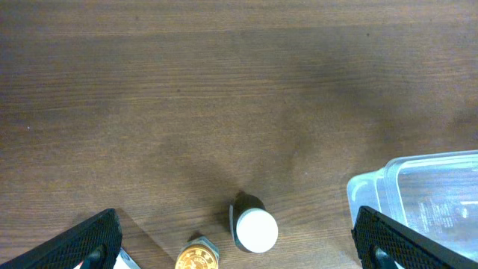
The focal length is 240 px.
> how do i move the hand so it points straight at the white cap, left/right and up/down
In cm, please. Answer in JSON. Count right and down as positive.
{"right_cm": 1, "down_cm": 7}
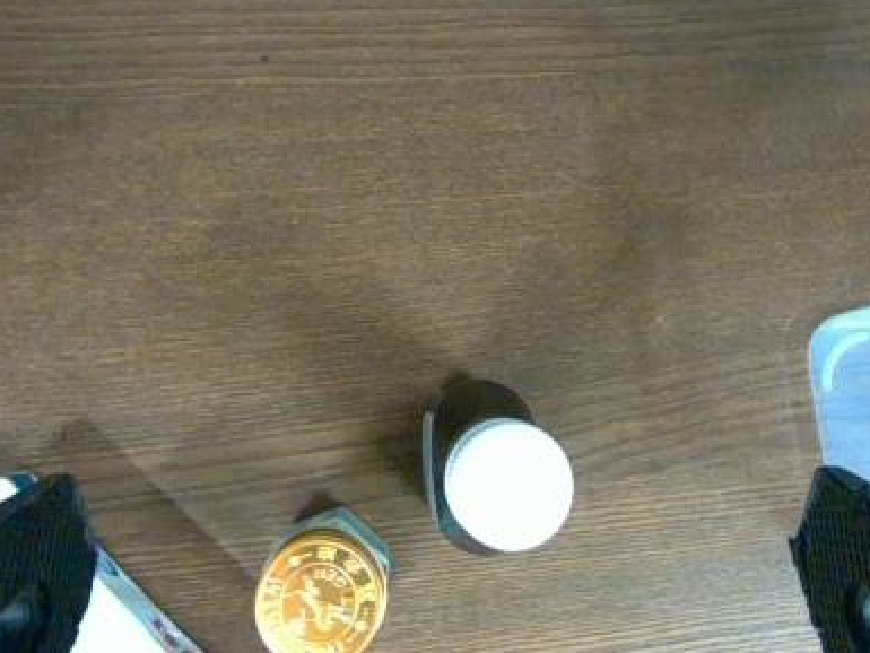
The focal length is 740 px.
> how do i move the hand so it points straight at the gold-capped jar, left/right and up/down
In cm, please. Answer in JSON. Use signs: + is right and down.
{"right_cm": -4, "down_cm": 12}
